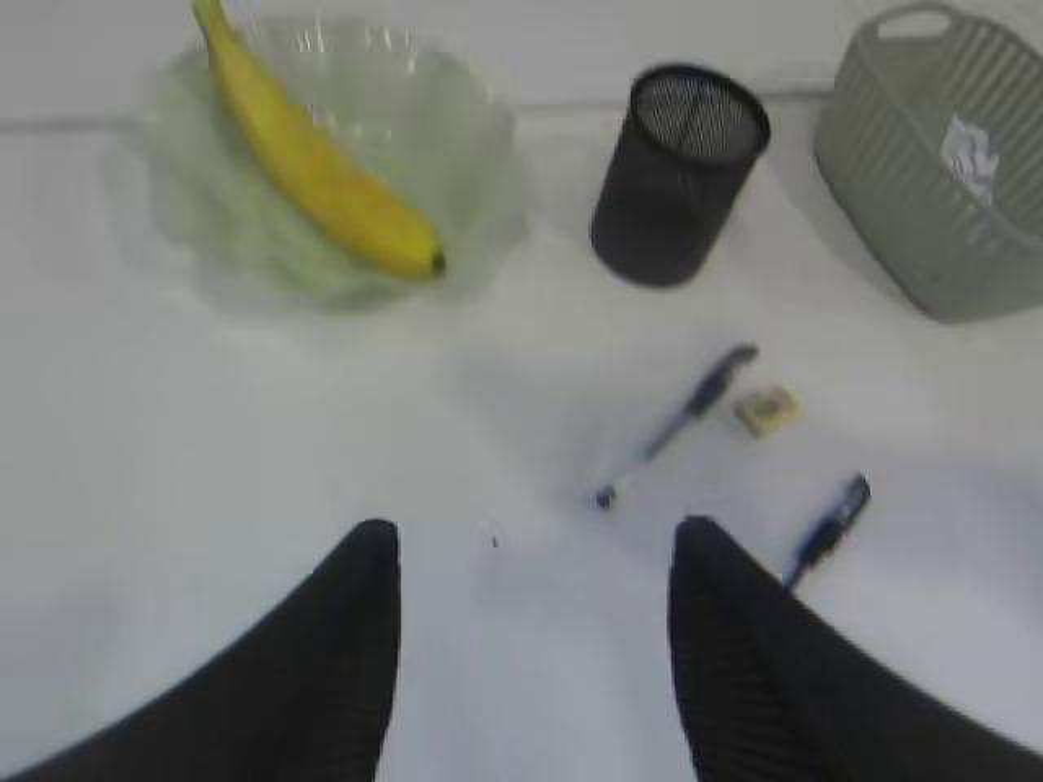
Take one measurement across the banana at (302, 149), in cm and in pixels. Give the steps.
True size ~ 18.4 cm
Edge pixels: (209, 50), (423, 278)
Apparent size = sqrt((423 - 209)**2 + (278 - 50)**2) = 313 px
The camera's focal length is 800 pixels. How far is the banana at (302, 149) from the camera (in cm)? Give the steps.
Distance from the camera = focal length * true size / apparent size = 800 * 18.4 / 313 = 47.0 cm
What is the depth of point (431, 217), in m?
0.507
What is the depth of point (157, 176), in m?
0.443
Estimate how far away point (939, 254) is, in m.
0.512
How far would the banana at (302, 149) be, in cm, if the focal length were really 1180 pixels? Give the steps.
Distance from the camera = focal length * true size / apparent size = 1180 * 18.4 / 313 = 69.4 cm
